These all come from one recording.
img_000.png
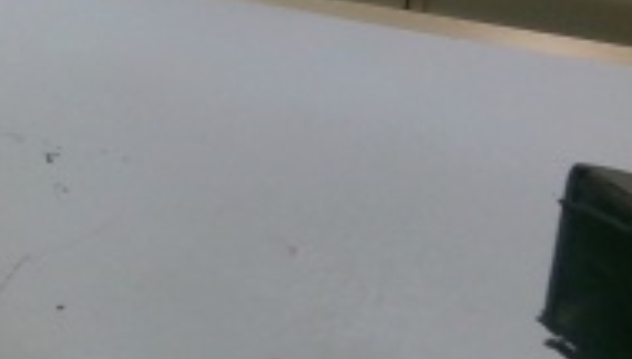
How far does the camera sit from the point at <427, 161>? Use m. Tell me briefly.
About 0.302 m.
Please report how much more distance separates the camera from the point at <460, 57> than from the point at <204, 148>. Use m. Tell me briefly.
Around 0.114 m deeper.
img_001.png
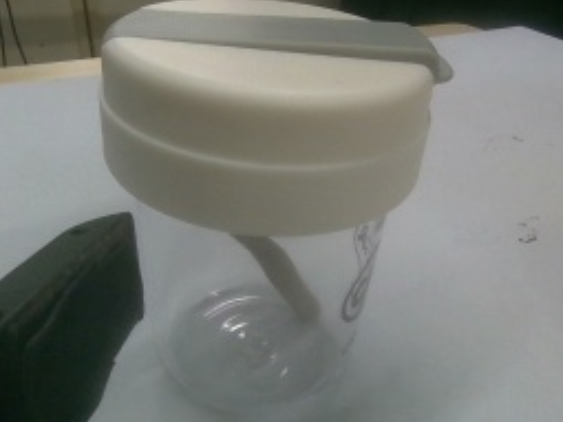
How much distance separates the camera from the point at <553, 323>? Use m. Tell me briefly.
Maybe 0.202 m.
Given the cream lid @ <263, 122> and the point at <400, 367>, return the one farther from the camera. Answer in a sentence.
The point at <400, 367> is more distant.
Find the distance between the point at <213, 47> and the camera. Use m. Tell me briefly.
About 0.104 m from the camera.
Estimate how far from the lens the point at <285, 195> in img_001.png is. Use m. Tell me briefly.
0.094 m from the camera.
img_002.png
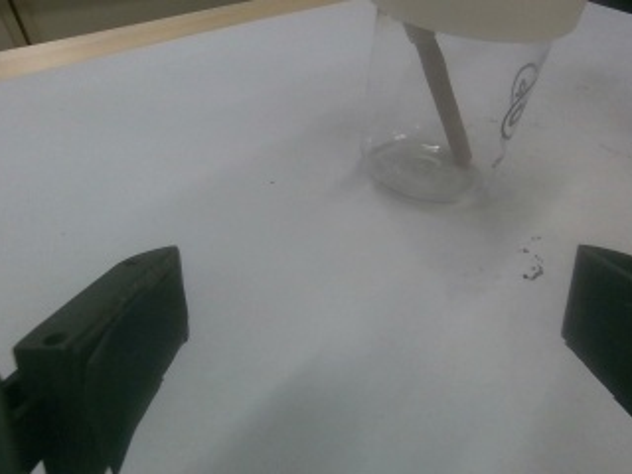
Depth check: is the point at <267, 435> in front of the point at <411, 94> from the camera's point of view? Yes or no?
Yes
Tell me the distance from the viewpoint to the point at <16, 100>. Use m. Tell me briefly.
Approximately 0.261 m.
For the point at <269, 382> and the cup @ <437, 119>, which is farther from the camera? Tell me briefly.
Farther: the cup @ <437, 119>
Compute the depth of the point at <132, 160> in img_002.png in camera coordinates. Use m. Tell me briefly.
0.225 m from the camera.
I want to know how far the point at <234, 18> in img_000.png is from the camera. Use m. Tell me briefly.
Close to 0.427 m.
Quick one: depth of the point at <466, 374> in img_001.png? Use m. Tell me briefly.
0.179 m from the camera.
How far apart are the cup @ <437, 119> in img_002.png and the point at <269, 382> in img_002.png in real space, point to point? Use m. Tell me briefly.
approx 0.121 m
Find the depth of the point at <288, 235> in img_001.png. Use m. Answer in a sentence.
I'd say 0.098 m.
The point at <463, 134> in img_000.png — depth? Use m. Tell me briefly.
0.327 m.
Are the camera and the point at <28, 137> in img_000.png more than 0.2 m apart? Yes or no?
Yes
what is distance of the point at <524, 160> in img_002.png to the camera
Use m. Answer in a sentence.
It's roughly 0.243 m from the lens.
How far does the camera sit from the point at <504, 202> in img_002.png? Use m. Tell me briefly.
Maybe 0.216 m.
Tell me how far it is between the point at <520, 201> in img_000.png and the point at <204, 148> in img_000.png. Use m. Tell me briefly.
Around 0.119 m, point to point.
